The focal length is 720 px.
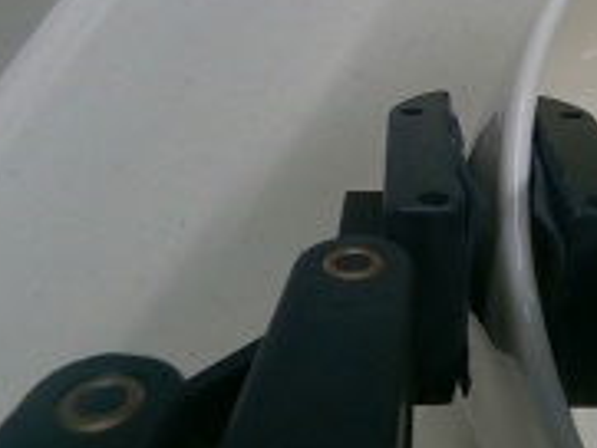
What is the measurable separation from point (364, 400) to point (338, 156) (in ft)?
0.352

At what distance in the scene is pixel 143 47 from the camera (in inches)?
6.54

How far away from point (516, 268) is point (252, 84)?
3.75 inches

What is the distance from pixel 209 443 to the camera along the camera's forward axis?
7.1 centimetres

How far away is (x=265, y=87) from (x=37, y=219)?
0.055m

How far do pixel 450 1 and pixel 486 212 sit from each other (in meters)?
0.091

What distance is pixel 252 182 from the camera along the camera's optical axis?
16.1 centimetres

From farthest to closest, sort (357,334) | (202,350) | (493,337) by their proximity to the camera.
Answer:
(202,350)
(493,337)
(357,334)

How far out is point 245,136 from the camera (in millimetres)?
162

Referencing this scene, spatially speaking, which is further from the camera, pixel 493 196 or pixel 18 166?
pixel 18 166

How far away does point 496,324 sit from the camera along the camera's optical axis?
0.287ft

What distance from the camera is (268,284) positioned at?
0.516 feet

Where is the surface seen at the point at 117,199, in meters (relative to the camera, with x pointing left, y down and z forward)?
(0.037, -0.005, 0.161)

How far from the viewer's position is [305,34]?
16.6 centimetres

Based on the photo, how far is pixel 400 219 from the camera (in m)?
0.081

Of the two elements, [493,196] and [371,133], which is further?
[371,133]

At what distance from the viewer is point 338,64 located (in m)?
0.165

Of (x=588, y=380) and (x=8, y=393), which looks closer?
(x=588, y=380)

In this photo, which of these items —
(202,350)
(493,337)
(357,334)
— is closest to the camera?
(357,334)

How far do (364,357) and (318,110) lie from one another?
10.7 centimetres

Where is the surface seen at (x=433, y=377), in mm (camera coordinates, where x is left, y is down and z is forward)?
(-16, 18, 82)

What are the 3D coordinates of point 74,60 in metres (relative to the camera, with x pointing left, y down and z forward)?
(0.048, -0.036, 0.166)
